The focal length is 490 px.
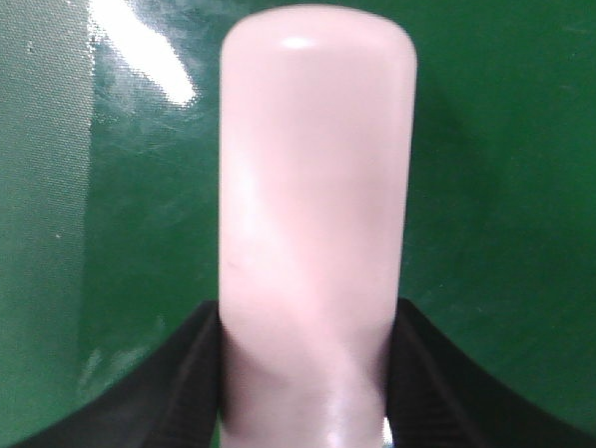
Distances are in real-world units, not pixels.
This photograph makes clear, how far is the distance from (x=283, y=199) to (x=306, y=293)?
21mm

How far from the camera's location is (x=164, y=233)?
0.22 metres

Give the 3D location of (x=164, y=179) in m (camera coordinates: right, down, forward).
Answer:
(-0.058, -0.019, 0.216)

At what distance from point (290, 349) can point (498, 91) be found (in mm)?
161

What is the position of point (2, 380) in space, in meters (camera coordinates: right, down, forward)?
(-0.143, 0.075, 0.244)

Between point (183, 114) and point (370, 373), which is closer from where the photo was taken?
point (370, 373)

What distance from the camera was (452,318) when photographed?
23.3 cm

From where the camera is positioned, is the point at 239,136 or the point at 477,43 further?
the point at 477,43

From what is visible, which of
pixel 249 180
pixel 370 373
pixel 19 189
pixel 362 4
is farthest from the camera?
pixel 19 189

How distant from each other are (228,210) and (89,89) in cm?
13.0

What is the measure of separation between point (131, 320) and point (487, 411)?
0.19 meters

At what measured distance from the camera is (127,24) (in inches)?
7.84

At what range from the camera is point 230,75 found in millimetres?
107

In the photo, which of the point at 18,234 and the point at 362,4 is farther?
the point at 18,234

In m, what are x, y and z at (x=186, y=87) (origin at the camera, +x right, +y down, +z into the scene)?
(-0.046, -0.057, 0.205)

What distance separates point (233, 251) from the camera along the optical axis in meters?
0.11

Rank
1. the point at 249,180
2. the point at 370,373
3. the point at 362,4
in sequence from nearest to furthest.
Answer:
the point at 370,373 → the point at 249,180 → the point at 362,4

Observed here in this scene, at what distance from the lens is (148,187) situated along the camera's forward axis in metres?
0.22

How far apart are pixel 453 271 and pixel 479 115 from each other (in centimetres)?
7.0

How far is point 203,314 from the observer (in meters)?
0.11

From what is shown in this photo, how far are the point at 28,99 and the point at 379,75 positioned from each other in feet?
0.55

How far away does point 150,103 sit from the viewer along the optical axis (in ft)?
0.68

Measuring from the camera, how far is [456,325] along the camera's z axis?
0.23 metres
